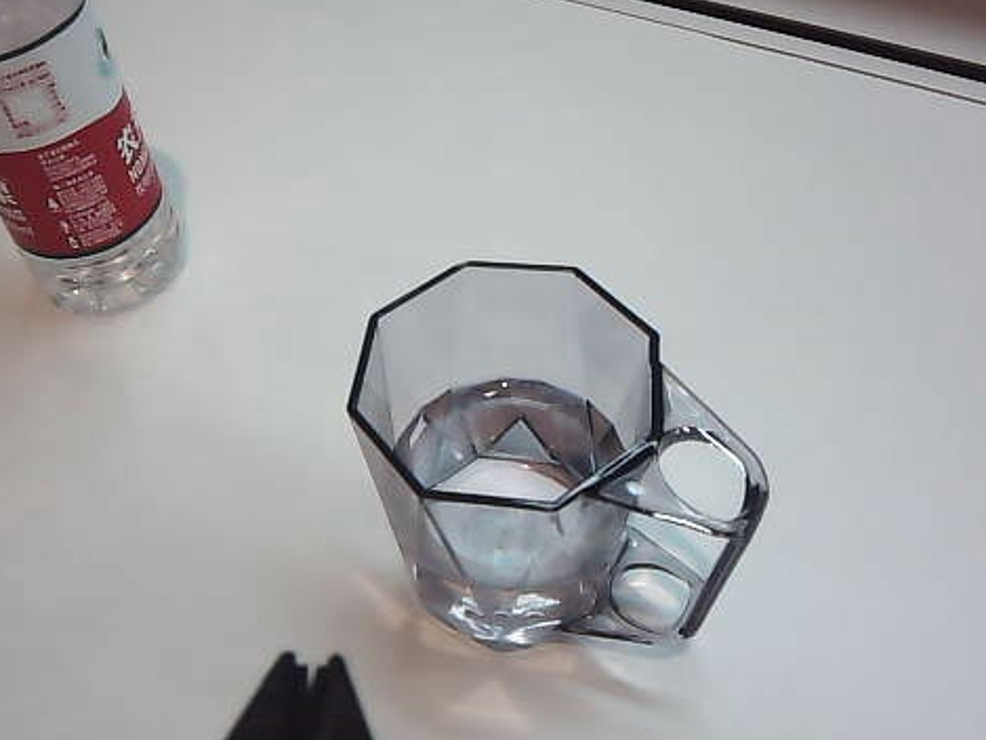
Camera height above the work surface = 29.4 cm.
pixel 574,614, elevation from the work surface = 1.8 cm.
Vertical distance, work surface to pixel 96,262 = 3.1 cm.
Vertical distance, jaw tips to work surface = 19.8 cm.
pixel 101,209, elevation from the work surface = 5.4 cm.
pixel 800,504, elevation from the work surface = 0.0 cm.
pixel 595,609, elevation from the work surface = 1.7 cm.
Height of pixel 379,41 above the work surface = 0.0 cm.
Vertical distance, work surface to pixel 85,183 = 6.8 cm.
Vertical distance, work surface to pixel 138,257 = 2.4 cm.
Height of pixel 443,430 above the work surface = 4.0 cm.
